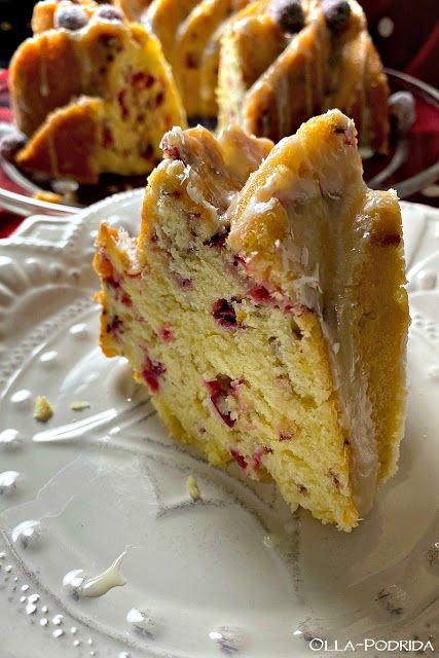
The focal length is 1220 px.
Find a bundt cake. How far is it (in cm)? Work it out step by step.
Position in the image: (267, 311)
Endpoints: (203, 129), (344, 529)
Size in the image = sqrt((344 - 203)^2 + (529 - 129)^2) = 424 px
Actual size ≈ 9.5 cm
Distance from the camera = focal length * actual size / size in the image = 1220 * 9.5 / 424 = 27.3 cm
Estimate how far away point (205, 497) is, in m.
0.291
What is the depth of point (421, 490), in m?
0.286
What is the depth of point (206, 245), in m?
0.270
